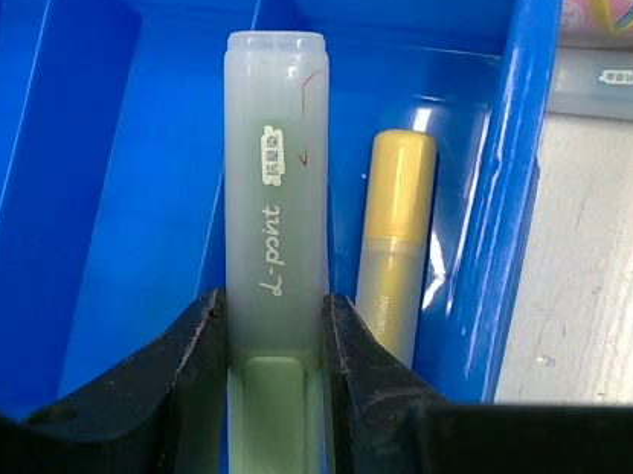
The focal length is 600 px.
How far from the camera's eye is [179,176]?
26.2 centimetres

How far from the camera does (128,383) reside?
0.287 feet

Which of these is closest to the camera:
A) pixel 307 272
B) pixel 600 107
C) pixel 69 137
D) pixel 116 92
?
pixel 307 272

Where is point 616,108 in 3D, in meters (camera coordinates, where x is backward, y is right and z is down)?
(-0.218, 0.108, -0.046)

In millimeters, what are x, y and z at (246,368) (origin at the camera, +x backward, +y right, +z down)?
(-140, -16, 31)

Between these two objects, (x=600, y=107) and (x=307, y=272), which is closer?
(x=307, y=272)

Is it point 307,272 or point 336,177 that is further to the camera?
point 336,177

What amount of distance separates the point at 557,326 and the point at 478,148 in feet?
0.24

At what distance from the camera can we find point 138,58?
0.27 metres

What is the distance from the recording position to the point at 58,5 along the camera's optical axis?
0.22 meters

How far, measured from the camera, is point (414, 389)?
87 mm

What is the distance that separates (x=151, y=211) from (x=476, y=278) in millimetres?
160

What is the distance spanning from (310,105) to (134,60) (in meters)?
0.17

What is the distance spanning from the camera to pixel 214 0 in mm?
233

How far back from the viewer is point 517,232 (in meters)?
0.15

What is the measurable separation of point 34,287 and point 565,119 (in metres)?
0.22

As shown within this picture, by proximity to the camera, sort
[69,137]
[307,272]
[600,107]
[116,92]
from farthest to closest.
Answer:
[116,92]
[69,137]
[600,107]
[307,272]

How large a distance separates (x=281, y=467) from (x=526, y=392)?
0.12 meters

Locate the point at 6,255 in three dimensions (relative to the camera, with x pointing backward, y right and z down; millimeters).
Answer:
(-225, -119, 7)

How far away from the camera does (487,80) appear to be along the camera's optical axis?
9.08 inches

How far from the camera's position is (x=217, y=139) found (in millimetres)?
259

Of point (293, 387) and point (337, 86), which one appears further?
point (337, 86)
